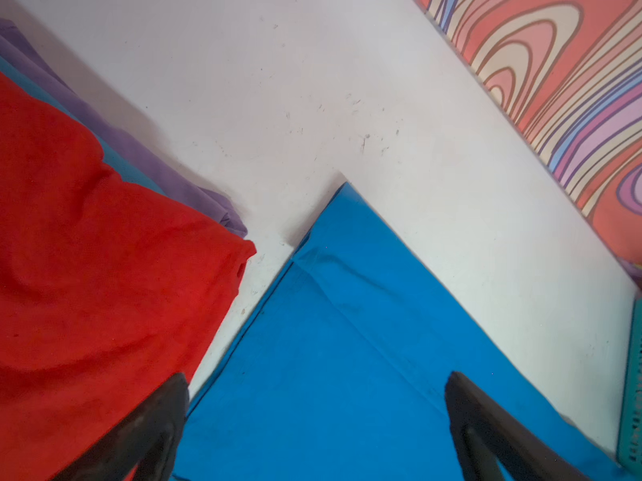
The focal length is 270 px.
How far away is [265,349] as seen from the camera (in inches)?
9.11

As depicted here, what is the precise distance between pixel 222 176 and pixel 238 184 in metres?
0.01

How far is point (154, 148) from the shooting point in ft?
0.69

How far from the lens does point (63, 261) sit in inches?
5.10

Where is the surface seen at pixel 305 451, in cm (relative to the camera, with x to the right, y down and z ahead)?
(-1.4, 17.3, 23.9)

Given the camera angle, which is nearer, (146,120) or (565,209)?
(146,120)

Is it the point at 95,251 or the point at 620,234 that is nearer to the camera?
the point at 95,251

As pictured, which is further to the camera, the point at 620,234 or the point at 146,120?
the point at 620,234

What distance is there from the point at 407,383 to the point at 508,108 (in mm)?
423

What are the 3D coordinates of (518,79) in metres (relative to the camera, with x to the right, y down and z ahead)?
(0.289, -0.221, 0.395)

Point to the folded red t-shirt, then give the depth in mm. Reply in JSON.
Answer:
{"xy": [53, 249], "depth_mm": 128}

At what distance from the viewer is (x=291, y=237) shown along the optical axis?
0.827 ft

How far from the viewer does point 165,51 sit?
0.722ft

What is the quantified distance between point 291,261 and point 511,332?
321 mm

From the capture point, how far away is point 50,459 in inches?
5.06

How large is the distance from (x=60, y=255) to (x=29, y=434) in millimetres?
78

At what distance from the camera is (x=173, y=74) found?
0.22 m

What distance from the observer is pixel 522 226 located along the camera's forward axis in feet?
1.31
